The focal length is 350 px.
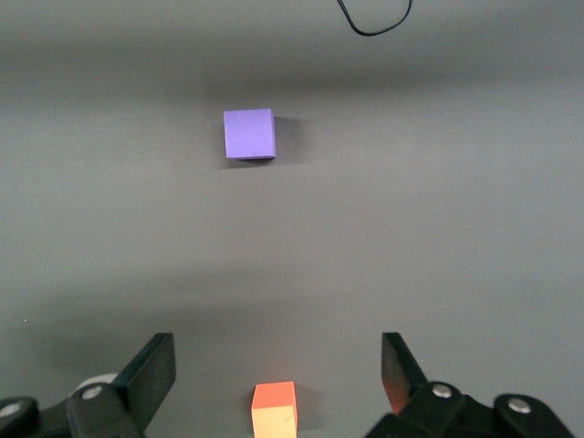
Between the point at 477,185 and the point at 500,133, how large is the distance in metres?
0.081

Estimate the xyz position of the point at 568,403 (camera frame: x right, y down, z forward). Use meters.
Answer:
(0.437, 0.293, 0.560)

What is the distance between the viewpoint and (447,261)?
53.5 cm

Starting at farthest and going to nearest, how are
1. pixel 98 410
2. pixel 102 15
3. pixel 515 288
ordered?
pixel 515 288
pixel 102 15
pixel 98 410

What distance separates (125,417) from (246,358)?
0.495 meters

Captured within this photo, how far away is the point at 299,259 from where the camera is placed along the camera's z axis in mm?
537

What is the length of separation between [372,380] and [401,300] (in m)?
0.137

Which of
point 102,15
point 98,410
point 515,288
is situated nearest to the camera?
point 98,410

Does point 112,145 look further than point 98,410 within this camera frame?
Yes

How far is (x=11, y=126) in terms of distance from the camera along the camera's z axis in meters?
0.517

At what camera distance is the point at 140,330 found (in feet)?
1.816

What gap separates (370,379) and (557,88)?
0.514 metres

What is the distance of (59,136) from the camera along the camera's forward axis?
51.8cm

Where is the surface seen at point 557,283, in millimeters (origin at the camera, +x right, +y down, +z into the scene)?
(403, 97, 537)

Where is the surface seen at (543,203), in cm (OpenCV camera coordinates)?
(37.2, -2.5, 52.3)

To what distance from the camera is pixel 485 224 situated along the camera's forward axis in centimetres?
52.7

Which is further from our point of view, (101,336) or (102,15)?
(101,336)

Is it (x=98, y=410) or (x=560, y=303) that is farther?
(x=560, y=303)

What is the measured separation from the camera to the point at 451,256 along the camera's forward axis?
0.534 metres

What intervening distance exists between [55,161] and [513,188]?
68.4 cm

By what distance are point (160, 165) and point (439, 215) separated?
0.422m

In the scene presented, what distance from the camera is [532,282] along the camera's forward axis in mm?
537

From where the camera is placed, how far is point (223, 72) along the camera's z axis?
1.656 ft
